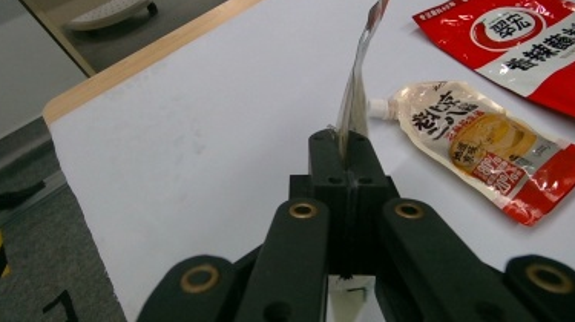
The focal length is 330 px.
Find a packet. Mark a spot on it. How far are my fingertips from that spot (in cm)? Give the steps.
Where the fingertips would meet: at (332, 156), depth ≈ 11.2 cm
Packet: at (525, 167), depth ≈ 24.5 cm
Ahead = object depth - fingertip depth = 24.5 - 11.2 = 13.3 cm
Right of the fingertips ≈ 15.6 cm
Down from the fingertips ≈ 1.6 cm
Total distance = sqrt(ahead^2 + right^2 + down^2) = sqrt(13.3^2 + 15.6^2 + 1.6^2) = 20.6 cm
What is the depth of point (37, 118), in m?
1.28
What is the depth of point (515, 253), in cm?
23.1
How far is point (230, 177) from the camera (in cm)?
31.0
